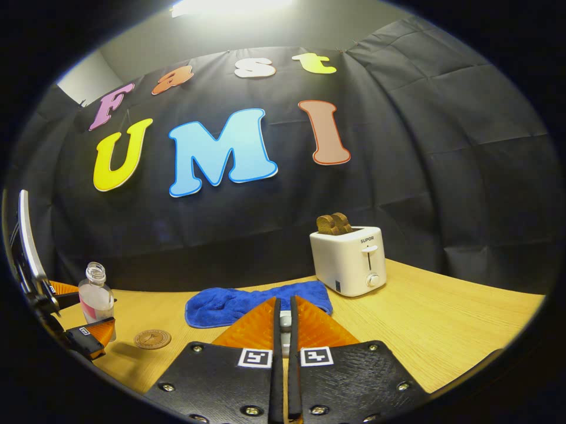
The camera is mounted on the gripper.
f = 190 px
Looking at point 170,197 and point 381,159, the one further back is point 381,159.
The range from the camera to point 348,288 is 11.5in.
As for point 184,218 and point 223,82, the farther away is point 223,82.
